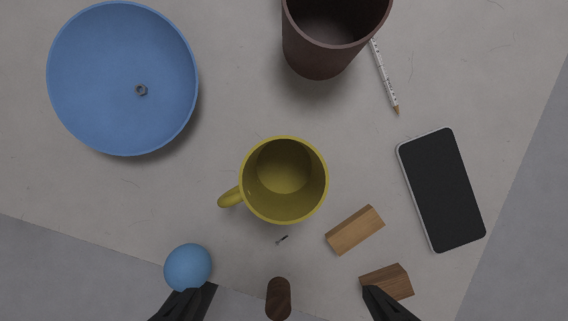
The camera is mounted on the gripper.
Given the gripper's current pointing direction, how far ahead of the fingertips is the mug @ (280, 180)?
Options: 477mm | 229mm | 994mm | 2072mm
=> 229mm
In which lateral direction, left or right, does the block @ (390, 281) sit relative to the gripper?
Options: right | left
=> right
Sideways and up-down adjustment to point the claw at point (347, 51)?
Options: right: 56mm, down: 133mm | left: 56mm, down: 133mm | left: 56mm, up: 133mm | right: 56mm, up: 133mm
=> right: 56mm, up: 133mm
